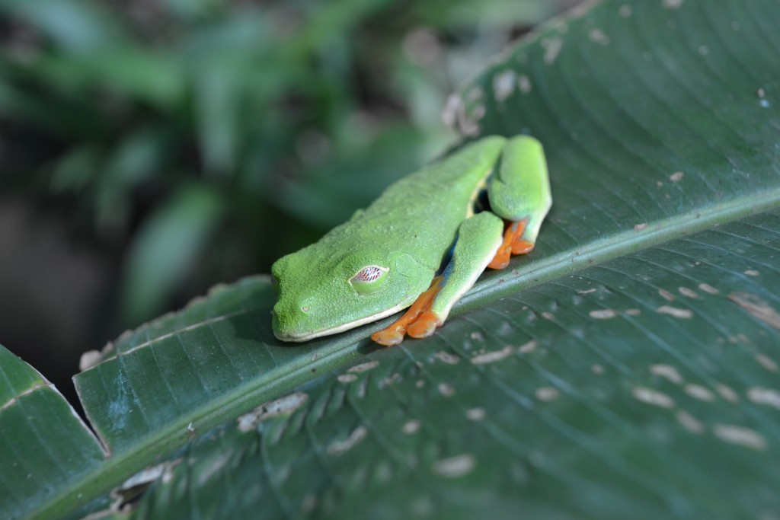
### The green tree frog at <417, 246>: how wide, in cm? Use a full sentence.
A gripper closing on the green tree frog at <417, 246> needs an opening of about 2.1 cm.

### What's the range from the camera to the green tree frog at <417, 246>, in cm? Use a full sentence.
The camera sees the green tree frog at <417, 246> at a depth of 12.0 cm.

